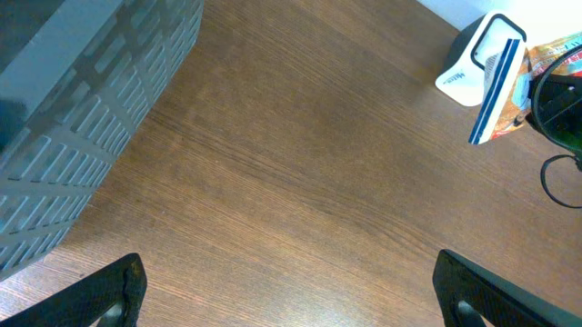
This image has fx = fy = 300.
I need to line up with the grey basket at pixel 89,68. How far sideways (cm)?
Looks like 11.0 cm left.
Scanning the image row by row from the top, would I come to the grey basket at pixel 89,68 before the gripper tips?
Yes.
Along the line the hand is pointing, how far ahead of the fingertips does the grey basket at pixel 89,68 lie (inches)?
3.8 in.
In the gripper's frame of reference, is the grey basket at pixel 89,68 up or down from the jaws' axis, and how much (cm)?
You'd move 4.9 cm up.
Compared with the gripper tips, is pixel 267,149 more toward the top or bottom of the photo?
Pixel 267,149 is closer to the top edge than the gripper tips.
